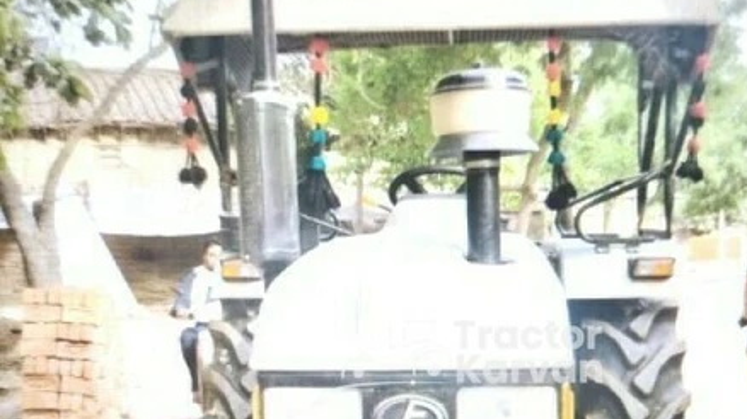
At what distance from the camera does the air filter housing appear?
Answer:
3.44 m
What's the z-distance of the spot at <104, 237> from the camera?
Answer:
3.66 m
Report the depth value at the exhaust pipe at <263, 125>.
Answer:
3.65 m
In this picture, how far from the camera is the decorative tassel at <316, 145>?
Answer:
3.74 m
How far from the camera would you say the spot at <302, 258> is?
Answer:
3.66 m
